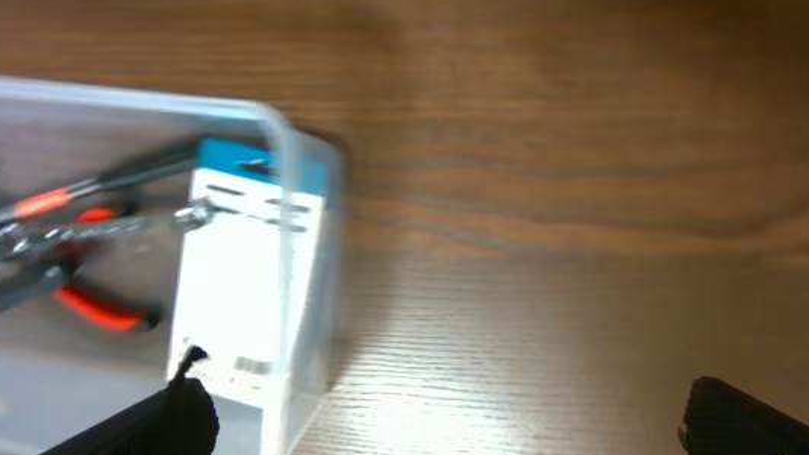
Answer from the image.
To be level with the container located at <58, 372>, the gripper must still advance 19.4 centimetres.
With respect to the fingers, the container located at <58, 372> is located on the left.
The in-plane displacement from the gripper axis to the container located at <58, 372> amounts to 26.9 centimetres to the left and 15.3 centimetres down.
